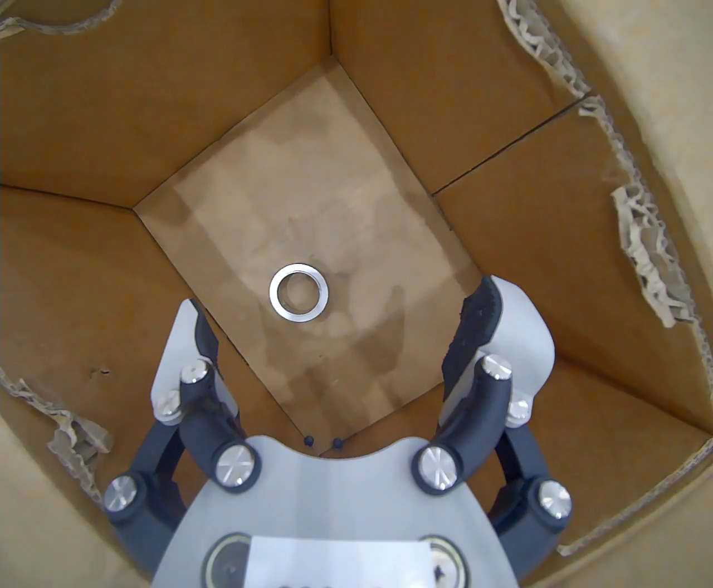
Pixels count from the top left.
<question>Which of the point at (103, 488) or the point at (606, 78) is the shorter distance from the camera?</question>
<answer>The point at (606, 78)</answer>
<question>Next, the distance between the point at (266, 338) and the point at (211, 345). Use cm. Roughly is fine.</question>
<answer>About 14 cm</answer>
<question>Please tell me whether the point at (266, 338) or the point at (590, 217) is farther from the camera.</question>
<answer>The point at (266, 338)</answer>
